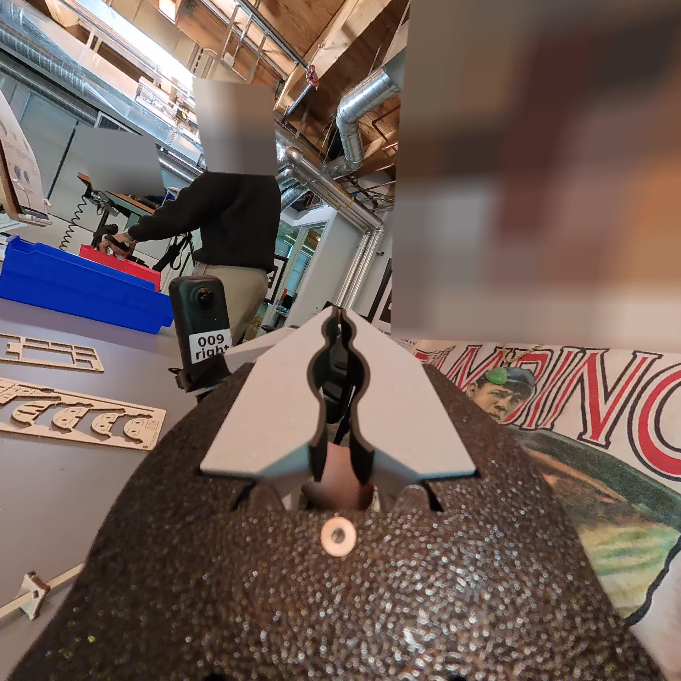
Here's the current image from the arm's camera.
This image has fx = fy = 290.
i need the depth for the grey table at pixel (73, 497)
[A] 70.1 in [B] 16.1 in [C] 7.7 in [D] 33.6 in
C
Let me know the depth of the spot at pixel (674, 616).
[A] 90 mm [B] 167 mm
B
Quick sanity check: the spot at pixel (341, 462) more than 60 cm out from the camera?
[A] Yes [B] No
B
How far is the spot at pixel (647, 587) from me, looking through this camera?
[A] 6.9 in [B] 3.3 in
A
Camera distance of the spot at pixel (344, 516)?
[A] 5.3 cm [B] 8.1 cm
A
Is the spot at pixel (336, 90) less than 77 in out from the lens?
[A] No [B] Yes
A
